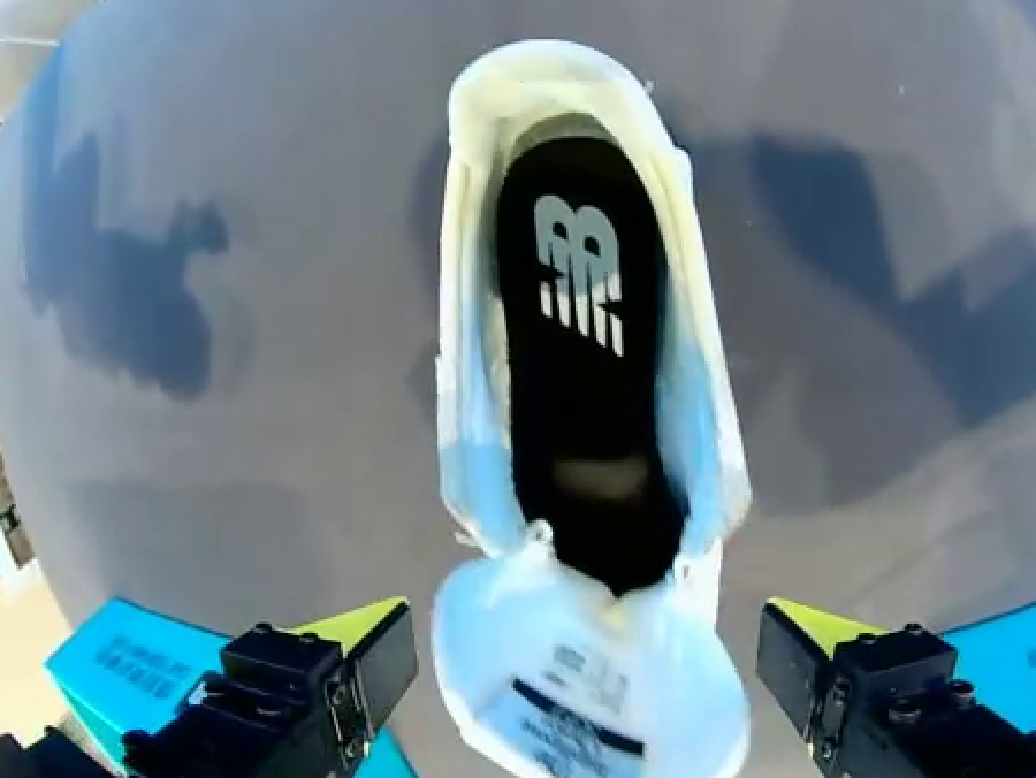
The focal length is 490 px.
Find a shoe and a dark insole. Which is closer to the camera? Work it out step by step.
Shoe: pixel (585, 413), depth: about 18.6 cm
Dark insole: pixel (581, 256), depth: about 16.3 cm
Compare the depths: 16.3 < 18.6
Answer: dark insole
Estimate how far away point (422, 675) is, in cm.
29.0
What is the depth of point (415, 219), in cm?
20.3
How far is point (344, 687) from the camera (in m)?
0.070
